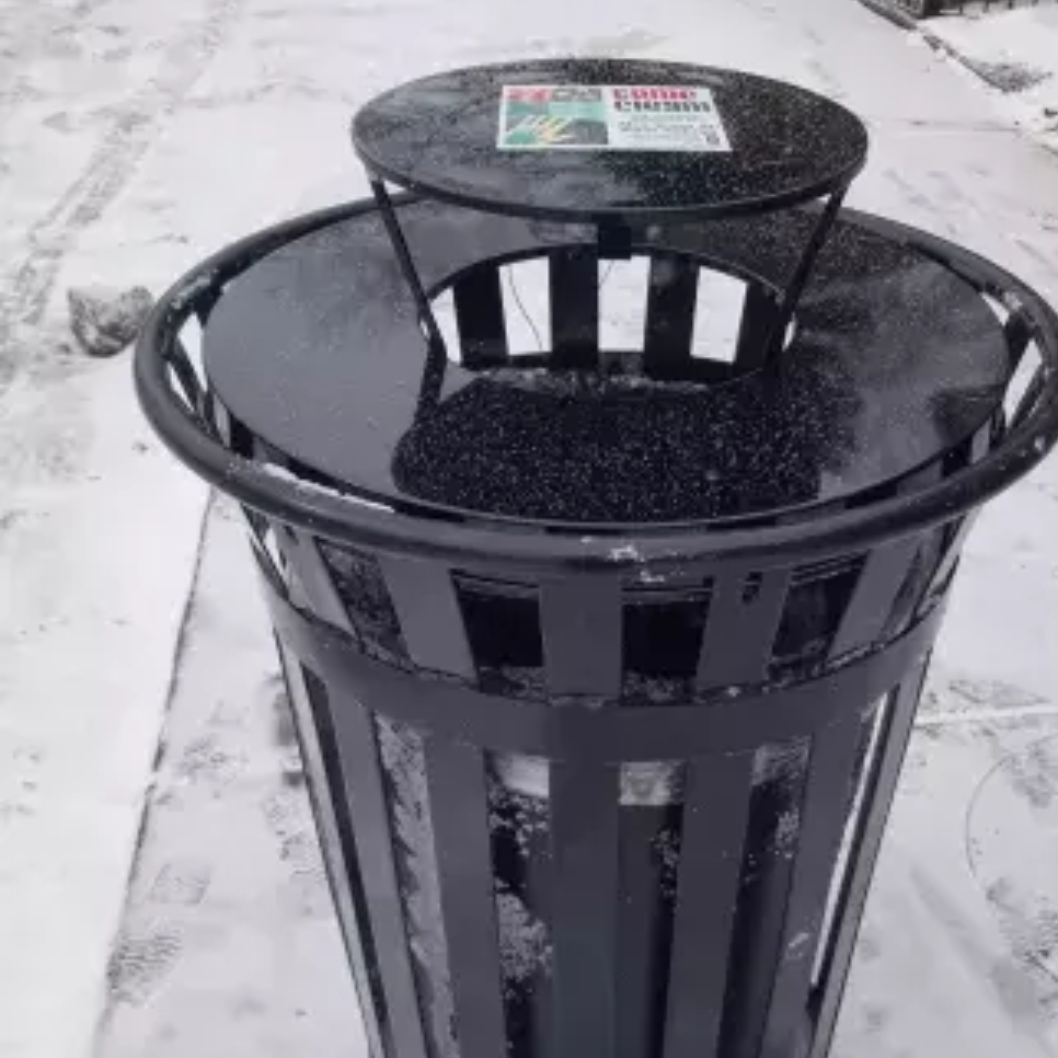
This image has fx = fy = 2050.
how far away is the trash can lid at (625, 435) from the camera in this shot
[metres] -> 1.695 metres
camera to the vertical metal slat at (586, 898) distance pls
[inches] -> 70.2 inches
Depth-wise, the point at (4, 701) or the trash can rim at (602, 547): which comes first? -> the trash can rim at (602, 547)
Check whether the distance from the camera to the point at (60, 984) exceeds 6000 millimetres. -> no
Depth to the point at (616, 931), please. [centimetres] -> 183.0 centimetres
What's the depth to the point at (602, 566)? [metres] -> 1.503 metres
